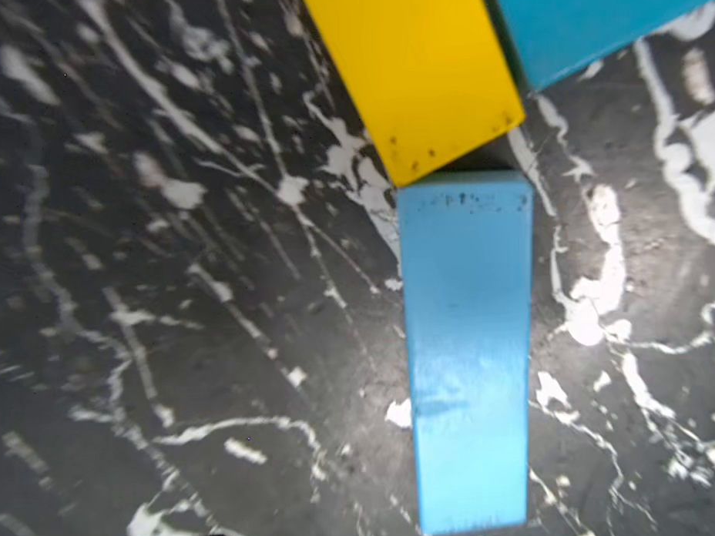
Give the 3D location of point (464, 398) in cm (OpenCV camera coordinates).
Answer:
(2.6, 2.9, 12.2)

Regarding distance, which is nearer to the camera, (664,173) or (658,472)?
(664,173)

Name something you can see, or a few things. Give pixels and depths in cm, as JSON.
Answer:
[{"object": "light-blue leg", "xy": [468, 355], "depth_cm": 11.8}]

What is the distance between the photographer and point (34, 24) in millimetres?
121

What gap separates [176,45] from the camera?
0.388ft

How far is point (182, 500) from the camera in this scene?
15.7 cm

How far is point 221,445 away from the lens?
150mm

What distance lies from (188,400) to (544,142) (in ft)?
0.352

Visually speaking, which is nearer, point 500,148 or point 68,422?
point 500,148

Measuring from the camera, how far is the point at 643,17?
9.0cm

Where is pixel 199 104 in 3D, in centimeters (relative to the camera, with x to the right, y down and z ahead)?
(-3.1, -3.2, 12.2)

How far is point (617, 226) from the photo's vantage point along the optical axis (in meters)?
0.118

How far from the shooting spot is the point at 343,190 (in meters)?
0.124

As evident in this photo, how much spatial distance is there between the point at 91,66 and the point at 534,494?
0.148m

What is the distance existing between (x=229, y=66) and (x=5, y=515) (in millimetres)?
126

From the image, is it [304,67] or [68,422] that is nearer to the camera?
[304,67]

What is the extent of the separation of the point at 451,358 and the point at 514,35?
0.067m

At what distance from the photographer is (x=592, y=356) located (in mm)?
131
